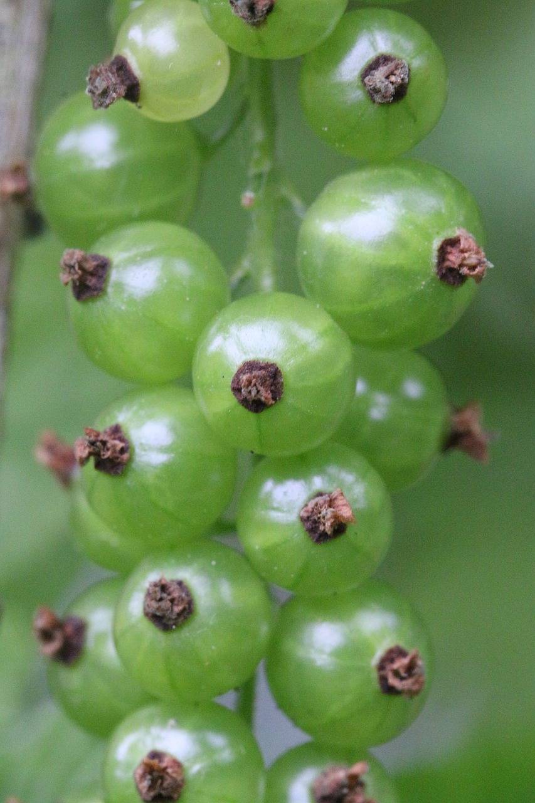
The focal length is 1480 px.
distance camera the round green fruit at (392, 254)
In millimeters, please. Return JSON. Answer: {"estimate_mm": 68}
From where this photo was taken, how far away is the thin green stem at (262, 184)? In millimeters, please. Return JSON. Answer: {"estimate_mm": 74}
